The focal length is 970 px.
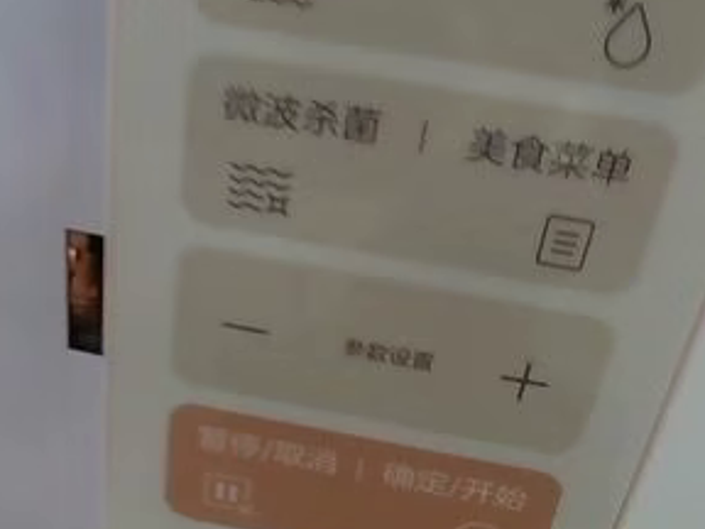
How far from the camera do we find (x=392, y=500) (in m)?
0.145

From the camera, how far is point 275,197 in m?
0.124

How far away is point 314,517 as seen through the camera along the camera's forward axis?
0.487 feet

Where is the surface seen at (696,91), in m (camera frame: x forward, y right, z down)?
(0.113, 0.038, -0.019)

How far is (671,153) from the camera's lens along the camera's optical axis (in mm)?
117

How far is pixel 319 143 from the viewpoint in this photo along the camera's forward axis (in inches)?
4.72

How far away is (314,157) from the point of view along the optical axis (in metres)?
0.121

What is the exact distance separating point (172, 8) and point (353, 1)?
0.071 feet

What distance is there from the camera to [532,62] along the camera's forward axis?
113 millimetres

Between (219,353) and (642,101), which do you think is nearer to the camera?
(642,101)

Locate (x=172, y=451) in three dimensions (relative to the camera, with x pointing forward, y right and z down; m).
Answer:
(0.146, -0.028, 0.029)

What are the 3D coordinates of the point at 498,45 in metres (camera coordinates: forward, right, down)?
(0.113, 0.016, -0.025)

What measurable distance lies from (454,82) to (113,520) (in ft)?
0.297

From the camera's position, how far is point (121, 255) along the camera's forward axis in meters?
0.131

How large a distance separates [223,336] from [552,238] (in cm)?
4.6

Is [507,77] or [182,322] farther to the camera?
[182,322]

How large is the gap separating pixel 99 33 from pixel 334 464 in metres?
0.070

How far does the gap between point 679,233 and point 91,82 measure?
7.5cm

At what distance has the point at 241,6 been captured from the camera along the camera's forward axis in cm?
11.4

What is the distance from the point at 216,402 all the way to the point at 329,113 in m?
0.048
